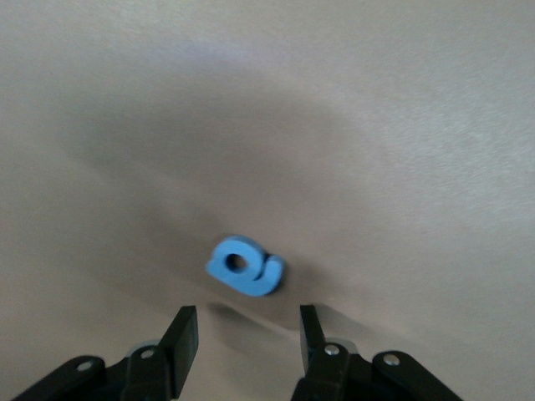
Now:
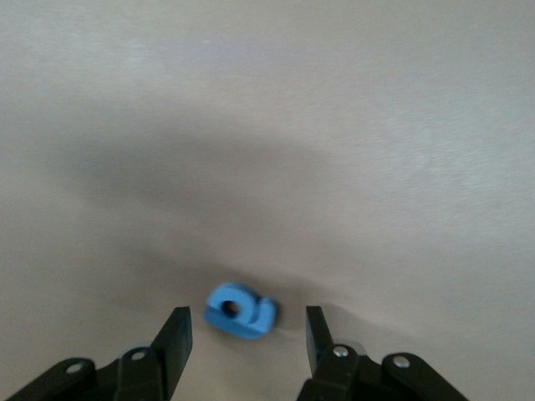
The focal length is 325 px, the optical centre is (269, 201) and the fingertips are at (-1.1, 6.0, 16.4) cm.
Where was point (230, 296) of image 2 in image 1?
[237, 249]
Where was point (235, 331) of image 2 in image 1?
[239, 286]
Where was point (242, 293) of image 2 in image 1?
[250, 247]
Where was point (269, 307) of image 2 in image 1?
[276, 265]
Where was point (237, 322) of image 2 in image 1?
[242, 277]
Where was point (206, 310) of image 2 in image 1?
[210, 261]
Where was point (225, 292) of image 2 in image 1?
[231, 245]
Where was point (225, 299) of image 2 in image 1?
[230, 252]
